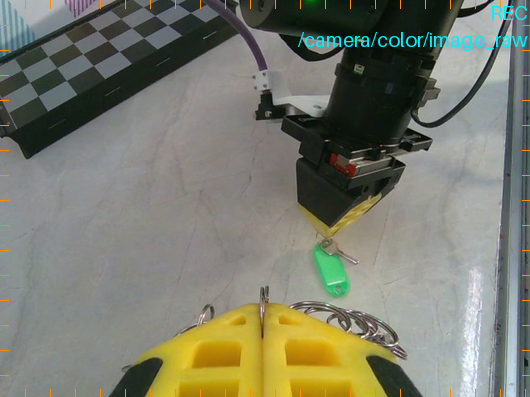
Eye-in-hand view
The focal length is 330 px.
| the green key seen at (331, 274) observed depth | 275 mm |
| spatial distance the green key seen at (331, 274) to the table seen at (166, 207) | 181 mm |
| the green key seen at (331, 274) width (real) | 21 mm |
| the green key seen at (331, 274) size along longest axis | 48 mm |
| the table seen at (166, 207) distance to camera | 343 mm |
